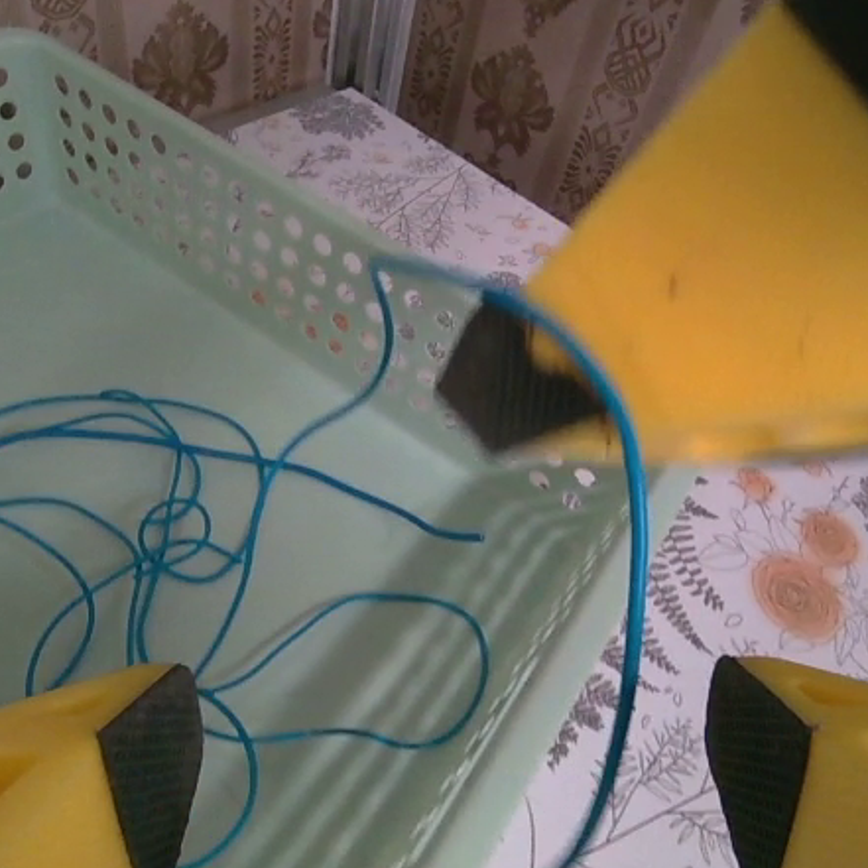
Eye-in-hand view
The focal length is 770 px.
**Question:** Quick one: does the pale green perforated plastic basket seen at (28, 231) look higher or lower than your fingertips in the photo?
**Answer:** higher

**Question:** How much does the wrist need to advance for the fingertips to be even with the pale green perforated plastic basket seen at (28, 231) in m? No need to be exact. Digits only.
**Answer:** 0.29

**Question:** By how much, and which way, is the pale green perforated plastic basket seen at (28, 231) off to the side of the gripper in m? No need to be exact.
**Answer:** left 0.20

